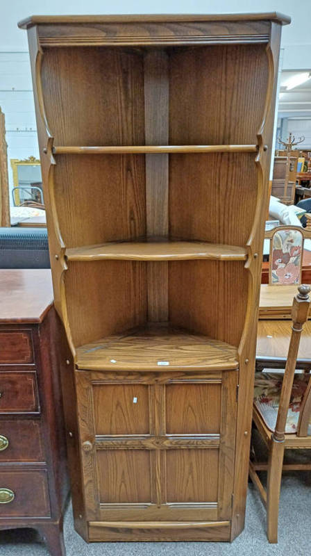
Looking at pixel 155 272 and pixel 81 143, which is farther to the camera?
pixel 155 272

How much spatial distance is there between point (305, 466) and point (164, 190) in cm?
119

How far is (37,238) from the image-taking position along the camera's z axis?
161 cm

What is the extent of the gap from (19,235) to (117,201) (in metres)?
0.51

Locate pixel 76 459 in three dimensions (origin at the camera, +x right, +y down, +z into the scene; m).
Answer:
(-0.28, 0.64, 1.35)

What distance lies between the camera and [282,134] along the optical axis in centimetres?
1148

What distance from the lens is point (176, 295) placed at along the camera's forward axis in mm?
1517

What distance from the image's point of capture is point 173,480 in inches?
53.4

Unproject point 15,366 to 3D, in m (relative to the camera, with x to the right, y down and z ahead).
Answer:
(-0.42, 0.27, 1.15)

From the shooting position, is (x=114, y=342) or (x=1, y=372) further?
(x=114, y=342)

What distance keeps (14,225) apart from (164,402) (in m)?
1.58

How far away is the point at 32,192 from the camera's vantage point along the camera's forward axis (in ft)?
15.6

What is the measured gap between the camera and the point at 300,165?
9570 millimetres

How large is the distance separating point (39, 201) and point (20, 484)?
3788 millimetres

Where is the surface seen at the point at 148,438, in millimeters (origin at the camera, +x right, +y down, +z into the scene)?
(-23, 552, 1306)

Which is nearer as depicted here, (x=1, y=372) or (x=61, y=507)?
(x=1, y=372)

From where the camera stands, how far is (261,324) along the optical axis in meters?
1.77

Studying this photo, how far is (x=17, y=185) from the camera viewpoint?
4688 millimetres

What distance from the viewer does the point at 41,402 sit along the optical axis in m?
1.20

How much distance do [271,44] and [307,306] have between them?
0.72 metres

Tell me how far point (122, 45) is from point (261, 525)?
1.72 meters
